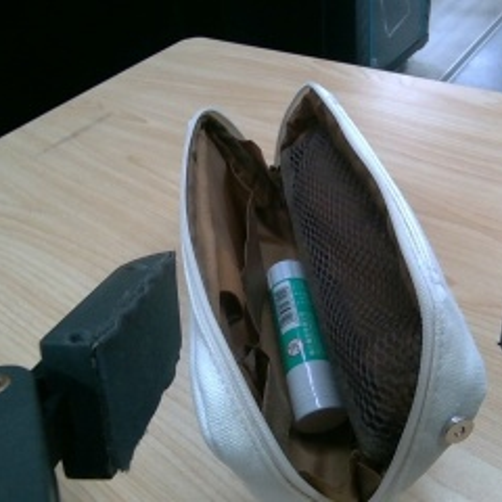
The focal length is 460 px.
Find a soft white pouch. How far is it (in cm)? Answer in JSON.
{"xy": [316, 208], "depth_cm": 23.7}
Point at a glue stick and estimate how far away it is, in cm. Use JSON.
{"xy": [318, 413], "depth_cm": 21.1}
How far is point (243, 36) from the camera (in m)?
1.496
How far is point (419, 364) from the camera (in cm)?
15.3
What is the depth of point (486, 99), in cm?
43.3
